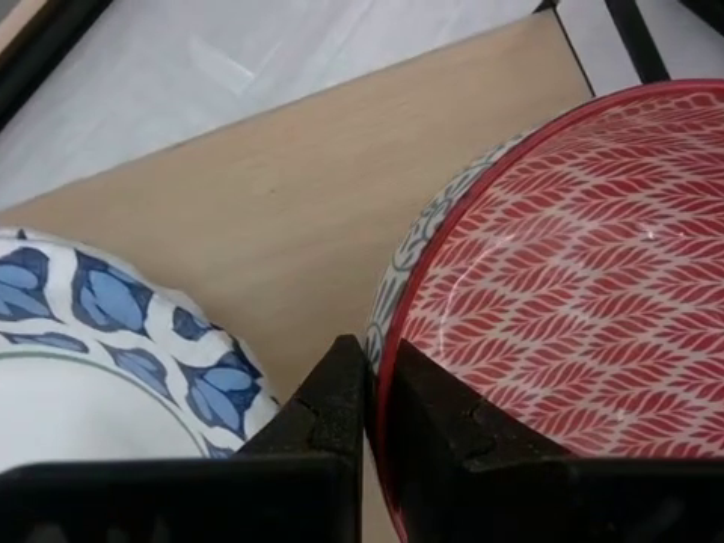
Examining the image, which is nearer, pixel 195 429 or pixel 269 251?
pixel 195 429

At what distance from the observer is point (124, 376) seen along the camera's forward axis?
0.471ft

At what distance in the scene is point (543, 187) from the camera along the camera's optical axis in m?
0.12

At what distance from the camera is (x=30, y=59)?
1.026ft

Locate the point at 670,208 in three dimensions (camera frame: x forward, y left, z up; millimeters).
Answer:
(129, -78, 16)

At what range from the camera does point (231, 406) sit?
0.12 meters

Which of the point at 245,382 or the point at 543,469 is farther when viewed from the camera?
the point at 245,382

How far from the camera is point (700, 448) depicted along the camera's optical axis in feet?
0.43

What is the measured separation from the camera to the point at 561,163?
0.390ft

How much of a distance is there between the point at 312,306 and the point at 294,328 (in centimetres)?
1.1

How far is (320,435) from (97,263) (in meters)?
0.09

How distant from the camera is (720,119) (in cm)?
11.3

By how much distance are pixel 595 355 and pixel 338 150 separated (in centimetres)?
11.8

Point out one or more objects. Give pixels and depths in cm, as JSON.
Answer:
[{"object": "leaf-rimmed bowl", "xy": [8, 364], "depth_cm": 14.1}]

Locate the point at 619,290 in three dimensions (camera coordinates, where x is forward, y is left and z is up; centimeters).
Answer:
(13.3, -6.7, -0.5)

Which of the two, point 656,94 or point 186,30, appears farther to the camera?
point 186,30

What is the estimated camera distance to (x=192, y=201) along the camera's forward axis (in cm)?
18.1

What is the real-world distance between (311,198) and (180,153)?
5.3 cm
